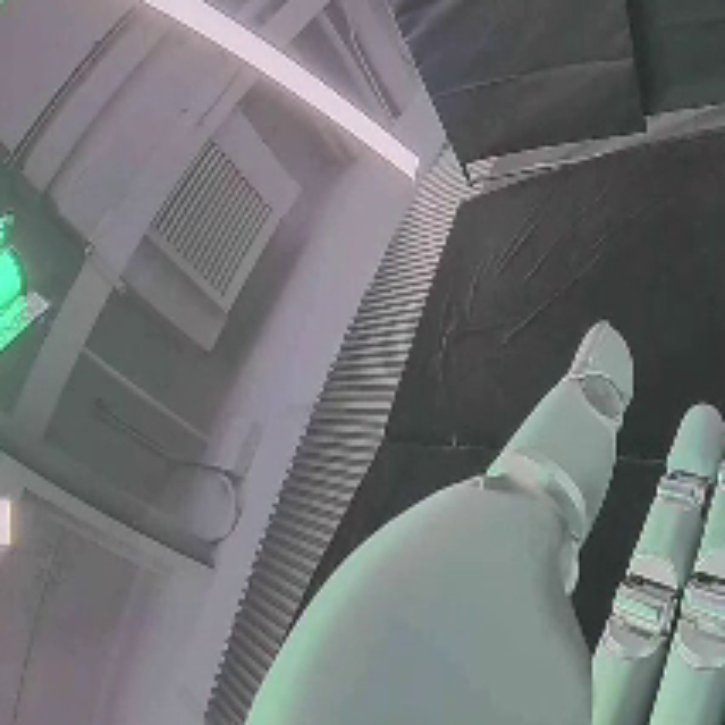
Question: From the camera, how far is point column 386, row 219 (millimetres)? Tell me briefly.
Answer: Point column 386, row 219 is at a depth of 2415 millimetres.

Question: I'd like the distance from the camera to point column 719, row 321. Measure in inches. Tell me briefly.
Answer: The distance from the camera to point column 719, row 321 is 25.9 inches.

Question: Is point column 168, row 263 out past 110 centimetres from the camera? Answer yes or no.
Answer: yes

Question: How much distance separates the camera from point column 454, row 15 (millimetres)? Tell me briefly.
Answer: The depth of point column 454, row 15 is 1211 millimetres.

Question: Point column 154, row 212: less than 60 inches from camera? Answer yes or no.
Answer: no

